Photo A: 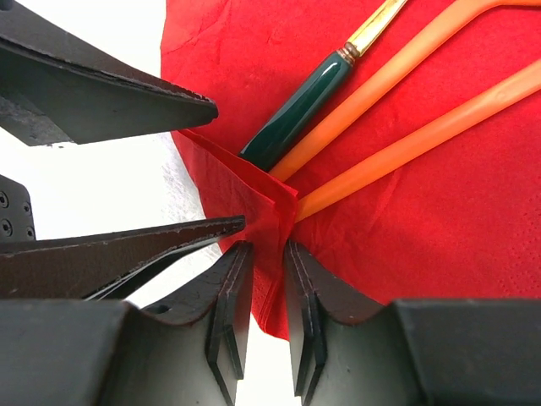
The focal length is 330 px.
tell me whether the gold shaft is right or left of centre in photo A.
right
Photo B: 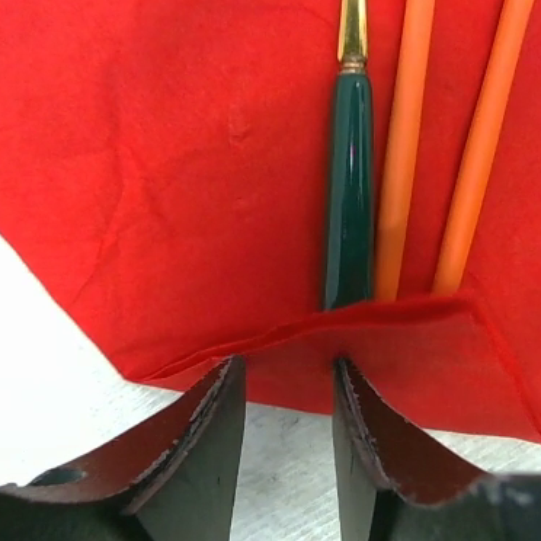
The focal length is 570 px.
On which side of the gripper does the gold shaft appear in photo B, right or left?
right
